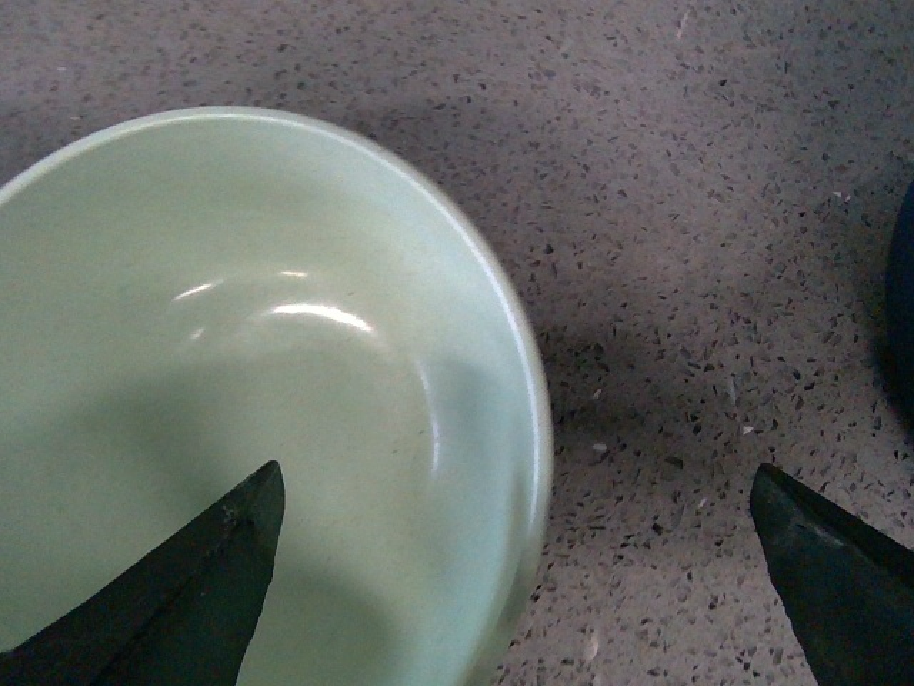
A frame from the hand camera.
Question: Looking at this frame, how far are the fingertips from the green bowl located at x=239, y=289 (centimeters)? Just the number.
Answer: 8.4

